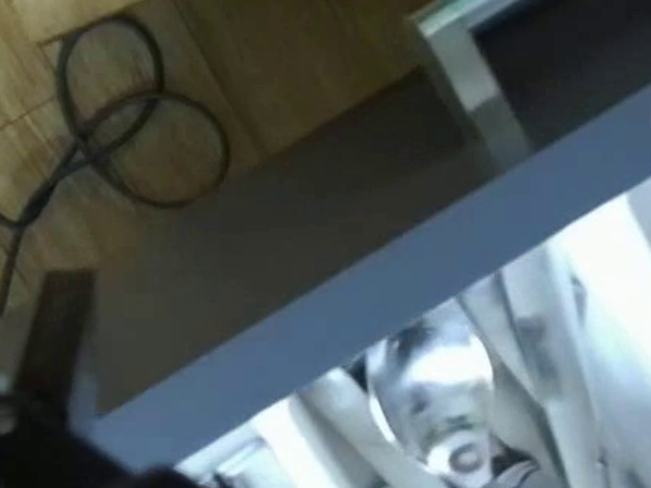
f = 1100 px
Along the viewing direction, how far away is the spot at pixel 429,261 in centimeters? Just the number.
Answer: 22.9
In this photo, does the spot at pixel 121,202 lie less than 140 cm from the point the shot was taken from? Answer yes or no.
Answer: yes
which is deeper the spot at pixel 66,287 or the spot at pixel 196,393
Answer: spot at pixel 196,393
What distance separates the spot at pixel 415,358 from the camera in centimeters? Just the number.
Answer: 35.2
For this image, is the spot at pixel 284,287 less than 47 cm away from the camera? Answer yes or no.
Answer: yes
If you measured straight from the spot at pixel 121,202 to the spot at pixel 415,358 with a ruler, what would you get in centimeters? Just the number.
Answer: 79.1
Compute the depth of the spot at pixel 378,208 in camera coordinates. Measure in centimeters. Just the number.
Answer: 25.6
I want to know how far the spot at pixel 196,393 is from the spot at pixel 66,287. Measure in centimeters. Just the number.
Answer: 8.0
